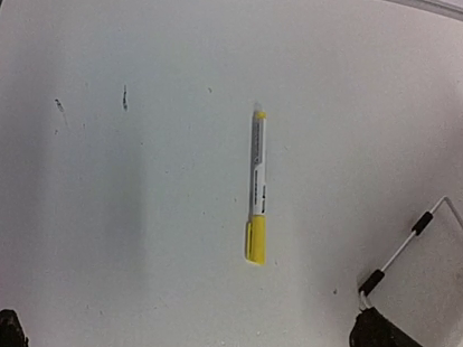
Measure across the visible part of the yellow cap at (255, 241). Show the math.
Actual size ≈ 4.0 cm
Edge pixels: (255, 262), (256, 215)
Size in the image = √((256 - 255)² + (262 - 215)²) = 47 px
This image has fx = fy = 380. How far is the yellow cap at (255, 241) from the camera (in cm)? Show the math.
Distance from the camera = focal length × actual size / size in the image = 380 × 4.0 / 47 = 32.3 cm
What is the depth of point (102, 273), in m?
0.288
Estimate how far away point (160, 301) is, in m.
0.286
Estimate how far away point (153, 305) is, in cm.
28.4
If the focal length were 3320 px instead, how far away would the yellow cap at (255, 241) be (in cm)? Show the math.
Distance from the camera = focal length × actual size / size in the image = 3320 × 4.0 / 47 = 282.6 cm
